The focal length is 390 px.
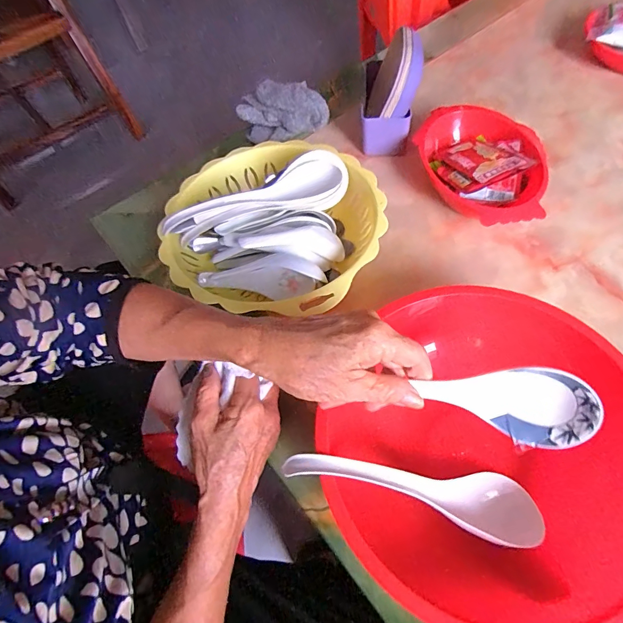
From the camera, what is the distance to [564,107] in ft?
1.898

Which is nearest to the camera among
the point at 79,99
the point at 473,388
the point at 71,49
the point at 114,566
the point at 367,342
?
the point at 367,342

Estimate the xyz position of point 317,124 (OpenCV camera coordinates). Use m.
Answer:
(0.010, -0.283, 0.591)

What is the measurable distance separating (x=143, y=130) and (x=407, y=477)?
163.4 cm

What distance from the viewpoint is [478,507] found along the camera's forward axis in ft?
1.010

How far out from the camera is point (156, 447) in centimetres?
63.7

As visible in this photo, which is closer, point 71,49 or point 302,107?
point 302,107

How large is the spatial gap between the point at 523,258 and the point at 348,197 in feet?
0.723

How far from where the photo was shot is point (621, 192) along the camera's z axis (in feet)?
1.602

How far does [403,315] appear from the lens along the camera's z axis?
0.349m

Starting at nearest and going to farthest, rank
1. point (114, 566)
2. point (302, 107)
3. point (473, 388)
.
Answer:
point (473, 388)
point (114, 566)
point (302, 107)

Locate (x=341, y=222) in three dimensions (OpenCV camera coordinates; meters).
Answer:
(0.038, -0.111, 0.490)

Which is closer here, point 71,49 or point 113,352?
point 113,352

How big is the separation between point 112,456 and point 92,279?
0.223m

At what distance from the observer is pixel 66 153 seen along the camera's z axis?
1.584 meters

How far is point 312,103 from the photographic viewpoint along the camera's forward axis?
567 mm

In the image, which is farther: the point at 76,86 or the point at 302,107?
the point at 76,86

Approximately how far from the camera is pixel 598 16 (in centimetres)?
61.9

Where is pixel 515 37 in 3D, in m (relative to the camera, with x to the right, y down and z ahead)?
(0.370, -0.498, 0.697)

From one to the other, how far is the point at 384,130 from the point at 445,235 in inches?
7.02

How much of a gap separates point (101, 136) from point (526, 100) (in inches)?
60.09

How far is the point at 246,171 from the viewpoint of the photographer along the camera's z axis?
1.707 feet

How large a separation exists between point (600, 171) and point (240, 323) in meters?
0.532
